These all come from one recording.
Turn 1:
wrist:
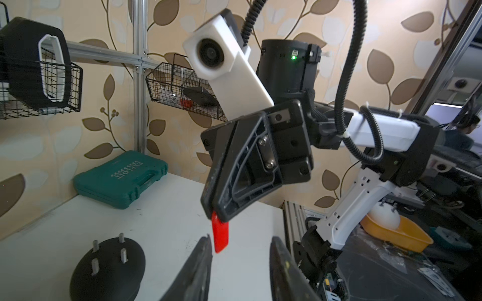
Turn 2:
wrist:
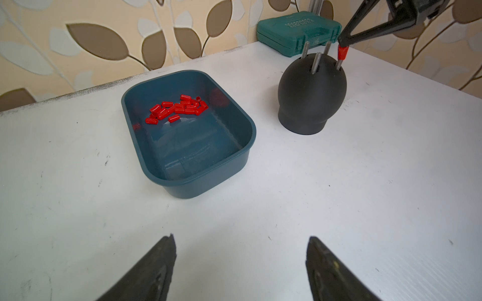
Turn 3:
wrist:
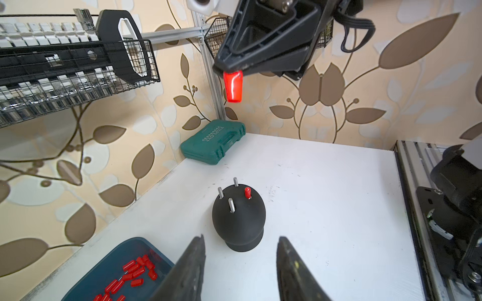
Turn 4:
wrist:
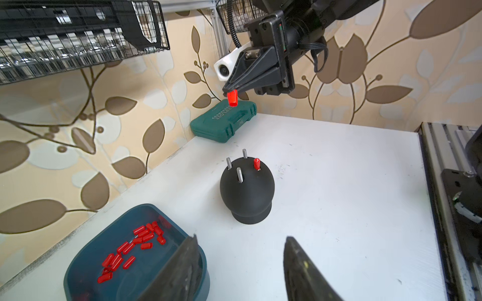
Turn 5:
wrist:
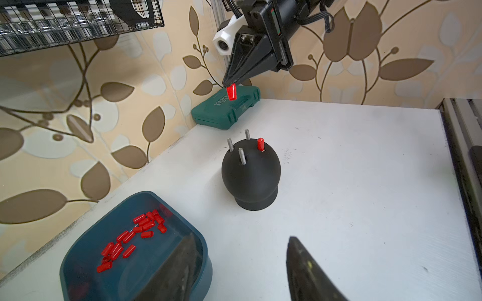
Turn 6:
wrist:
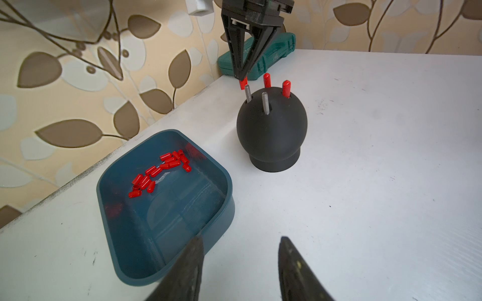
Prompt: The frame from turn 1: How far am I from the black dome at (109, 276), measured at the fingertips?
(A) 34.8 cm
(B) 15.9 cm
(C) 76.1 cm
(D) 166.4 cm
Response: (A) 34.8 cm

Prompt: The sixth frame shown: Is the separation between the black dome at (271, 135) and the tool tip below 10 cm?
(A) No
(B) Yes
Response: (A) No

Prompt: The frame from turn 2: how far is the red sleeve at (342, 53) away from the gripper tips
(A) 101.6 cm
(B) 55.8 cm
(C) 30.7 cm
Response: (C) 30.7 cm

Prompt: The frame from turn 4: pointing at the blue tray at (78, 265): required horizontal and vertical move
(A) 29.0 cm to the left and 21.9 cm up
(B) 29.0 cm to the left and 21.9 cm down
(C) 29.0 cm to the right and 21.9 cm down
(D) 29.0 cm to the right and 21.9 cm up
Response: (B) 29.0 cm to the left and 21.9 cm down

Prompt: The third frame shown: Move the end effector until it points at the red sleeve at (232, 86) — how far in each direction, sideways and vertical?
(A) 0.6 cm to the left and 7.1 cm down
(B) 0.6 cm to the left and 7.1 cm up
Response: (B) 0.6 cm to the left and 7.1 cm up

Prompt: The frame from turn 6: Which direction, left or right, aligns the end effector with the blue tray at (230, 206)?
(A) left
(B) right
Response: (A) left

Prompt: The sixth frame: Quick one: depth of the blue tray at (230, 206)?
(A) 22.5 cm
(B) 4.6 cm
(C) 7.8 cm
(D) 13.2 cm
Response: (A) 22.5 cm

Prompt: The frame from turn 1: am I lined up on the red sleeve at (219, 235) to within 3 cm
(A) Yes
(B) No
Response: (A) Yes

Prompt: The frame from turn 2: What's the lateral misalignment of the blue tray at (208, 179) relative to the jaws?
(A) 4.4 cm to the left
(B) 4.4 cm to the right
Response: (A) 4.4 cm to the left

